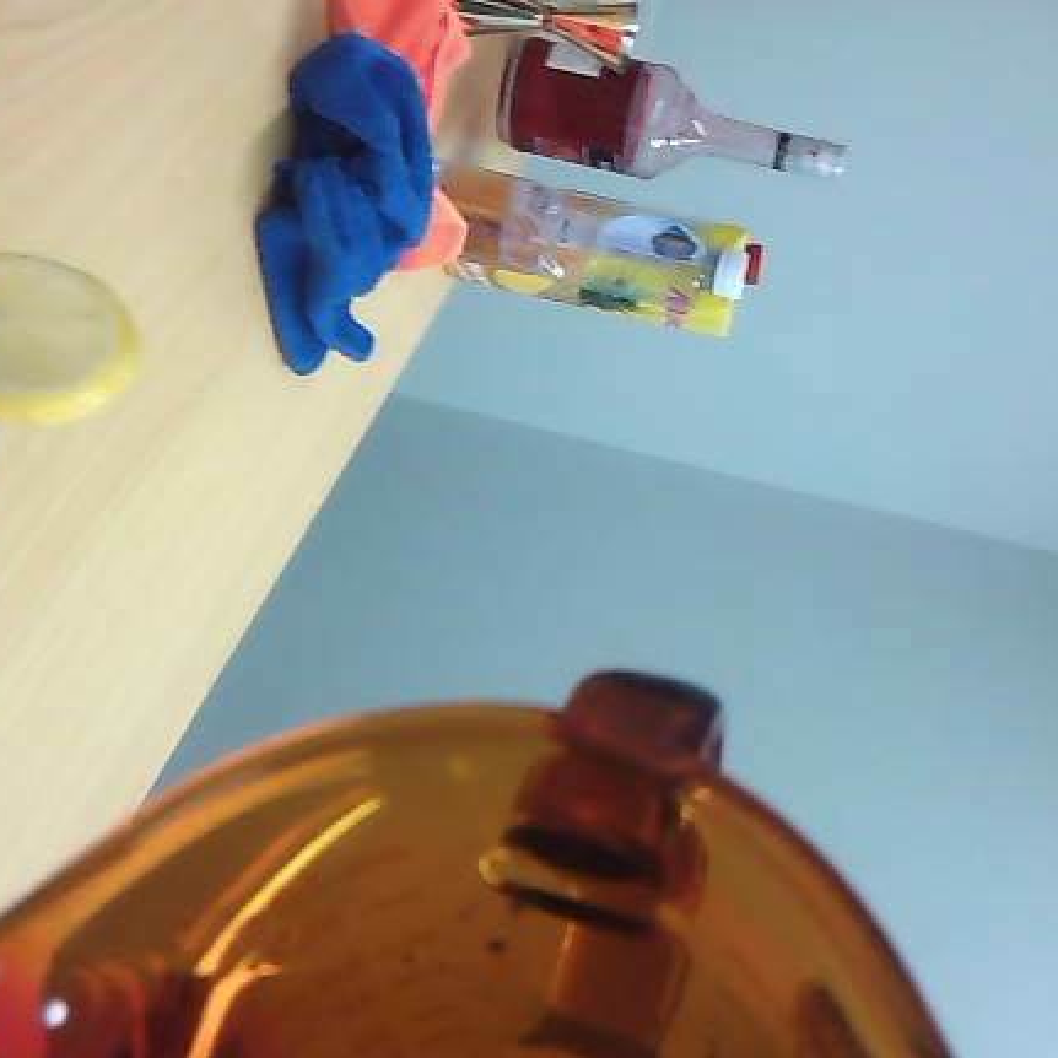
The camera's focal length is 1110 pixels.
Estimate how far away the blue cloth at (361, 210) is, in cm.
55.5
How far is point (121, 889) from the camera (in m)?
0.073
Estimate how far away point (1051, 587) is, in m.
2.370
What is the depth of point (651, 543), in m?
2.326
